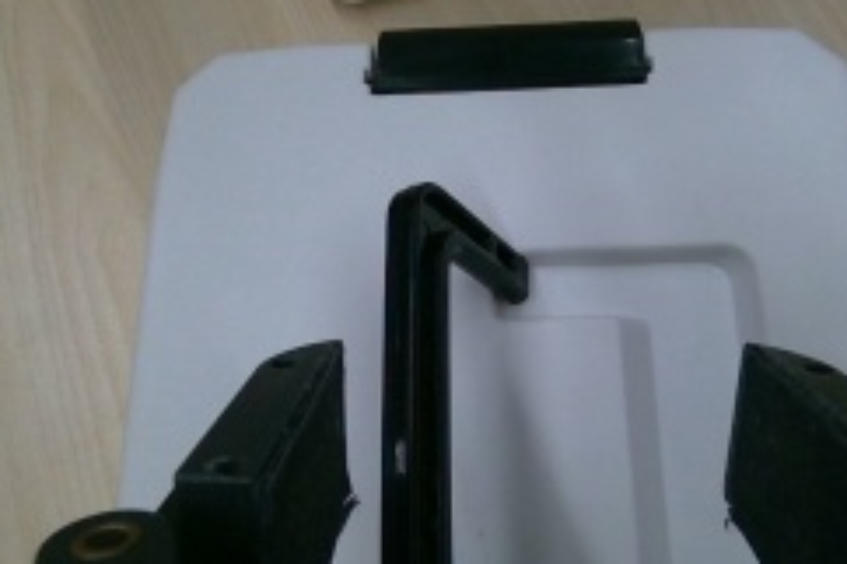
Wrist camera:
Q: Would a stick that only spans the distance from the camera to the black end latch be long enough to touch the black carry handle located at (421, 481) from the camera?
A) no B) yes
A: B)
Q: If they were exactly equal in size, which would fill less of the frame: the black carry handle located at (421, 481) or the black end latch?
A) the black end latch B) the black carry handle
A: A)
